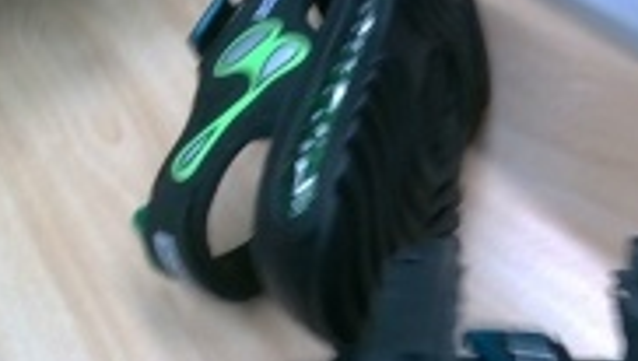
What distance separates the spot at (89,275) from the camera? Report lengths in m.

0.281

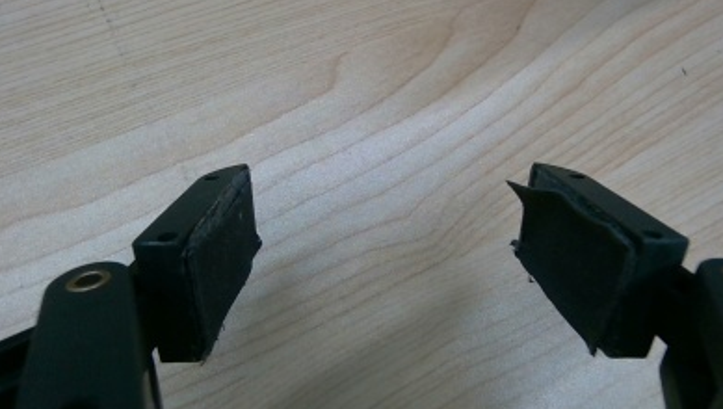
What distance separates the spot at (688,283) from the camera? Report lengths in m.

0.069

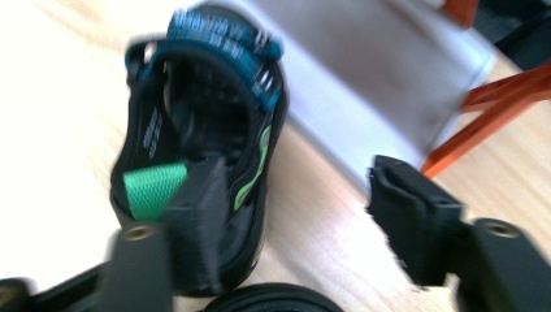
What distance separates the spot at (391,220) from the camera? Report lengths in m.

0.086

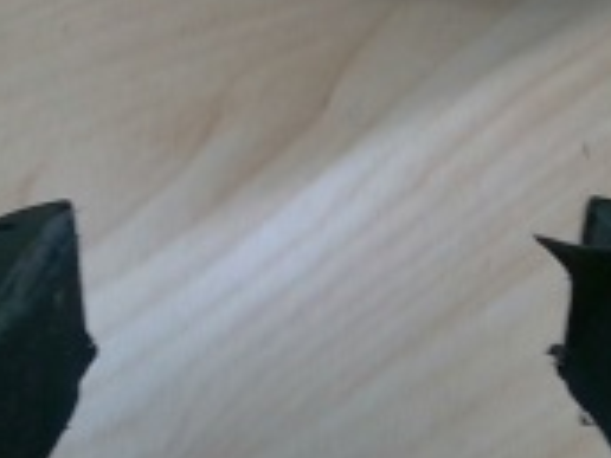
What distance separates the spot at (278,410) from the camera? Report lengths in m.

0.152

